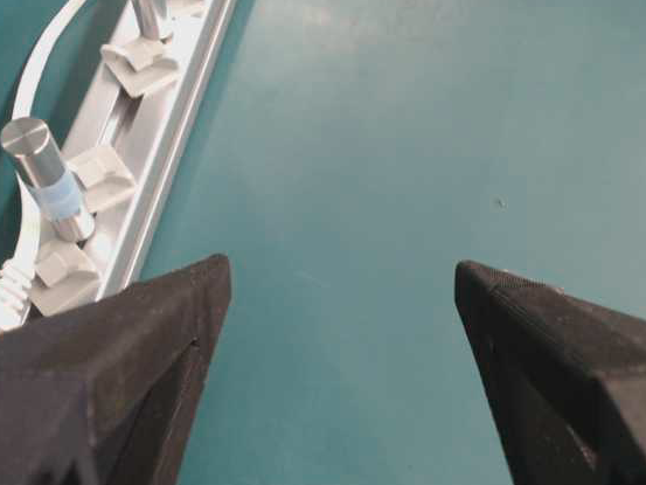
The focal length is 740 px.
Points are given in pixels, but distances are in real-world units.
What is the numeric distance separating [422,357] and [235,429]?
6.5 cm

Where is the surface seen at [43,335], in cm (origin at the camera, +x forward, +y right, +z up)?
(10.2, -3.8, -1.3)

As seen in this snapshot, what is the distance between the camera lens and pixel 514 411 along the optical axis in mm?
133

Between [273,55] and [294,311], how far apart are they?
107 mm

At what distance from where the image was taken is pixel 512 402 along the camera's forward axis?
5.28 inches

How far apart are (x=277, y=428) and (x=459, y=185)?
0.111 m

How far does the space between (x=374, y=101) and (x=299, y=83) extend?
0.030 metres

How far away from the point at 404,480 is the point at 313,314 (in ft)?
0.200

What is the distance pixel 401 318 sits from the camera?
0.829 ft

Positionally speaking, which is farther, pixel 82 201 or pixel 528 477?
pixel 82 201

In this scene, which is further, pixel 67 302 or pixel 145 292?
pixel 67 302

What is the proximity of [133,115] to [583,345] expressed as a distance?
0.603 feet

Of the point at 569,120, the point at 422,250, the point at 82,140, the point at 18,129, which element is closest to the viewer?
the point at 18,129

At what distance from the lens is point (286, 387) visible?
240 millimetres

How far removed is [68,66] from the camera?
283 millimetres

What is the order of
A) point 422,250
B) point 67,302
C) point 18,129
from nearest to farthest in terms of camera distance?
point 18,129, point 67,302, point 422,250

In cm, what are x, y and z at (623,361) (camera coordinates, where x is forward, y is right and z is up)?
(9.7, 3.9, -1.6)

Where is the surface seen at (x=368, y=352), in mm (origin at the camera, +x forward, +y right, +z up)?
(247, 15, -37)

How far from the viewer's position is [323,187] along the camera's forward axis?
272 mm

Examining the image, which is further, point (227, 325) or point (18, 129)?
point (227, 325)

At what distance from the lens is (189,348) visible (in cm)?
13.8

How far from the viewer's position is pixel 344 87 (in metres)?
0.291

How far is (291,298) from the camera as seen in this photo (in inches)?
9.97
